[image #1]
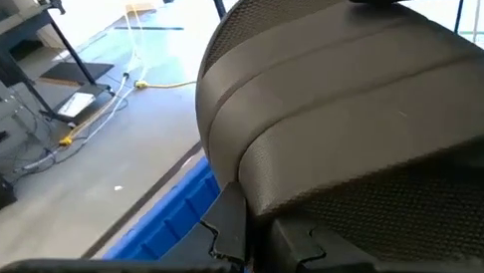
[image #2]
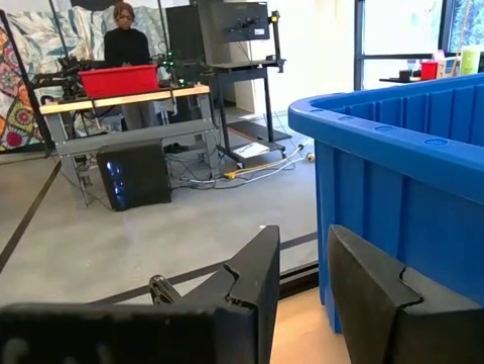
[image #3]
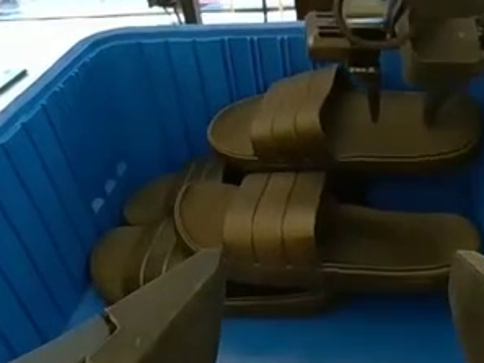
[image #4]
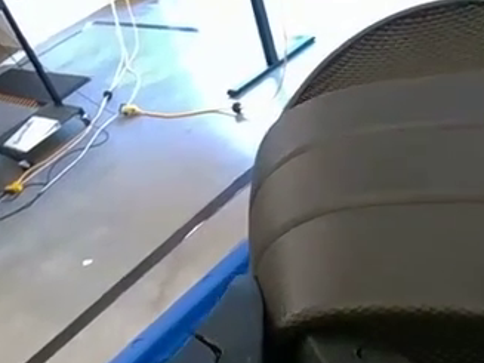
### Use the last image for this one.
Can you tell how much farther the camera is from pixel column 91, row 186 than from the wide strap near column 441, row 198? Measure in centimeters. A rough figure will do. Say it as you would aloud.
two hundred forty-one centimetres

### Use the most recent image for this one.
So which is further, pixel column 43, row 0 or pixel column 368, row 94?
pixel column 43, row 0

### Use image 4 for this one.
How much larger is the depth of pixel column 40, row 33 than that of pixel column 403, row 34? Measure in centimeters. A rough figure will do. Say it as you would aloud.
four hundred forty-one centimetres

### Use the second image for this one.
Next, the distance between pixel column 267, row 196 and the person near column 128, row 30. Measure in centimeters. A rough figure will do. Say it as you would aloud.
one hundred ninety-two centimetres

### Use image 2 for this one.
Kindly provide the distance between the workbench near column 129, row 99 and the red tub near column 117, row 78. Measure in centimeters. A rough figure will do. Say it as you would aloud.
eighteen centimetres

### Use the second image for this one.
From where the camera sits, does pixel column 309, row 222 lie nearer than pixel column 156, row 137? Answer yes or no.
yes

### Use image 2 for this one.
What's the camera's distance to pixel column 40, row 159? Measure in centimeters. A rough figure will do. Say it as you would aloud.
four hundred eighteen centimetres

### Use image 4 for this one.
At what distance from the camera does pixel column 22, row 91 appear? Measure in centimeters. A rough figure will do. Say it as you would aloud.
three hundred sixty-three centimetres

